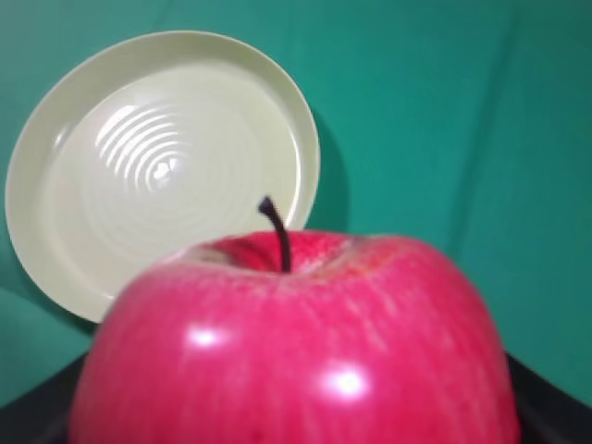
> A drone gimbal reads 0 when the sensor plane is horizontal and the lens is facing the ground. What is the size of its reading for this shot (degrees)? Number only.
20
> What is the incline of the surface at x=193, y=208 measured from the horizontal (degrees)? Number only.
1
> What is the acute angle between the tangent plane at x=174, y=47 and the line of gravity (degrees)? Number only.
39
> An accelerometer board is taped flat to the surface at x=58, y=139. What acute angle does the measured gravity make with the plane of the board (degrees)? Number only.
45
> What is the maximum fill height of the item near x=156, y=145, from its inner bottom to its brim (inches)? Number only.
0.7
